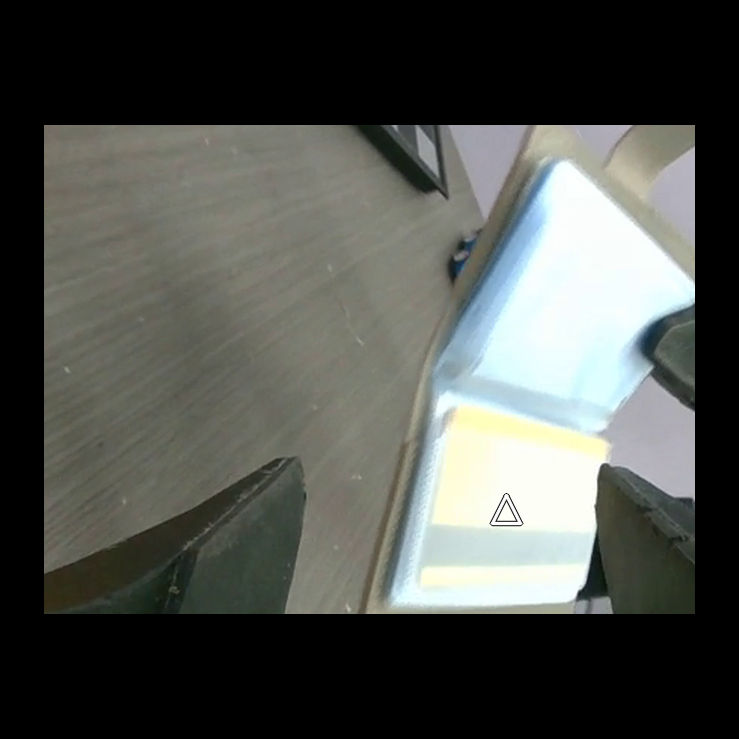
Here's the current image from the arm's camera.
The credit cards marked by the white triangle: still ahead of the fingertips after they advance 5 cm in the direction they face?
No.
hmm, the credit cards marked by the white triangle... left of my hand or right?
Right.
